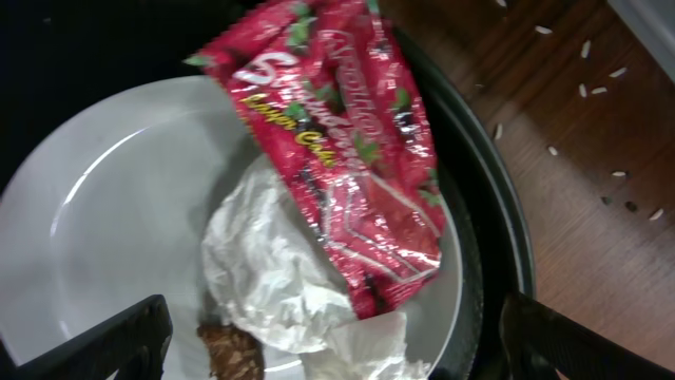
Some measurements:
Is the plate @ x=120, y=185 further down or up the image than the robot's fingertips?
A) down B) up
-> B
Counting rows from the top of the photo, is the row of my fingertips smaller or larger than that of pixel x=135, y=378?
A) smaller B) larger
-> A
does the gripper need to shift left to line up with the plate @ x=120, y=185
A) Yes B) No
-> A
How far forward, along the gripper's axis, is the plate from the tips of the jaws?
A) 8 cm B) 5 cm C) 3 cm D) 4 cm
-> B
